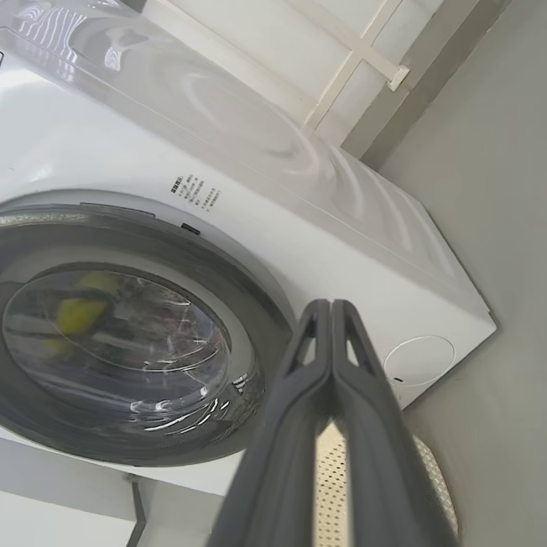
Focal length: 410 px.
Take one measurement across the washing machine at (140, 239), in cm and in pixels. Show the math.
True span ≈ 63.3 cm
Edges: (82, 457), (191, 50)
Span in the image = √((191 − 82)² + (457 − 50)²) = 421 px
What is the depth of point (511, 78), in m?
0.841
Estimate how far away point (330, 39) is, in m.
1.044
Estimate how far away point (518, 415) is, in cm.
49.8
